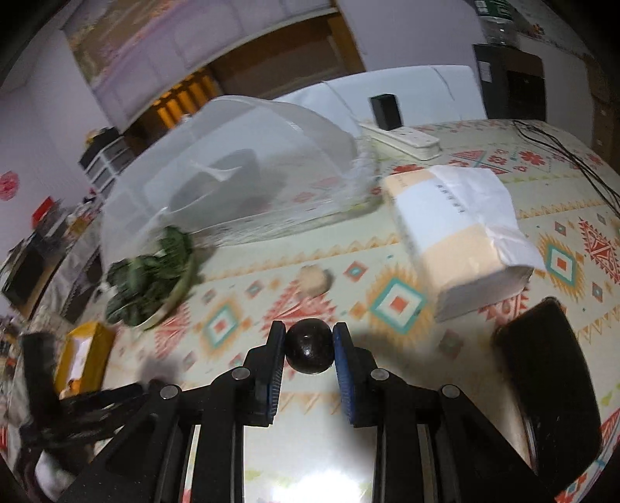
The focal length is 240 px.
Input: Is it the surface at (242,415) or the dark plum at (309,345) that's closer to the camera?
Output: surface at (242,415)
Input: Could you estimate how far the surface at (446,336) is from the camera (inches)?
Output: 6.0
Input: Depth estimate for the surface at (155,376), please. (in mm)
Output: 229
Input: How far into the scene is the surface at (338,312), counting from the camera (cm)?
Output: 20.5
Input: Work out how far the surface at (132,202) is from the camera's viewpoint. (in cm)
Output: 44.0
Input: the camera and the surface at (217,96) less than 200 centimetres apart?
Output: Yes.
